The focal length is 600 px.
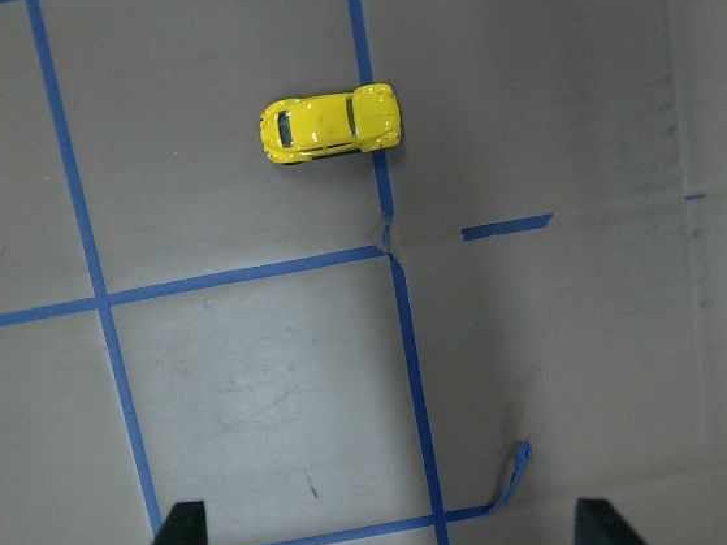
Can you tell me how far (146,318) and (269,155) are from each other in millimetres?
168

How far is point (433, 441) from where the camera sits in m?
0.514

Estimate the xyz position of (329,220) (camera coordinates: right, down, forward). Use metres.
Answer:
(-0.027, -0.042, 0.487)

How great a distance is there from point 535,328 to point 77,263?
0.379 metres

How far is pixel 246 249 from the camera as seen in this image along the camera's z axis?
487 mm

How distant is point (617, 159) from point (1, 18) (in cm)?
49.1

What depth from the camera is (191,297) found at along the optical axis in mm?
490

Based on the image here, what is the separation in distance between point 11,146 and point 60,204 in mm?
58

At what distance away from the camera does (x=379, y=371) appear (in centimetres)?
50.4

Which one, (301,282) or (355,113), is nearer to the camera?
(355,113)

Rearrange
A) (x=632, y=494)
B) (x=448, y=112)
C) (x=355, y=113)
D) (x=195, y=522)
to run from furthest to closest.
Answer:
(x=632, y=494), (x=448, y=112), (x=355, y=113), (x=195, y=522)

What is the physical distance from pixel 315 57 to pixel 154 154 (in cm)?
14.8

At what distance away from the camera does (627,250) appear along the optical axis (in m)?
0.499

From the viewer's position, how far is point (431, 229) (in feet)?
1.611

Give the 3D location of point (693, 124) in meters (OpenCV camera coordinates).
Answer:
(0.263, -0.118, 0.487)

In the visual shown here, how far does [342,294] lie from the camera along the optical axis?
1.623 feet

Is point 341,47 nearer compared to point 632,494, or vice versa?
point 341,47

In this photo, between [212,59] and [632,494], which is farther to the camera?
[632,494]

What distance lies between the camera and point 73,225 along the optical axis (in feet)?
1.569

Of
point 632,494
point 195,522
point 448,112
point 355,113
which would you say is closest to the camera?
point 195,522

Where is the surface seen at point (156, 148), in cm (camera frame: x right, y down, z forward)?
(-16.3, -9.8, 47.4)

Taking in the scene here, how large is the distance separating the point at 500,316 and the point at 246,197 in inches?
9.05

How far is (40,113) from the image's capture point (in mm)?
466
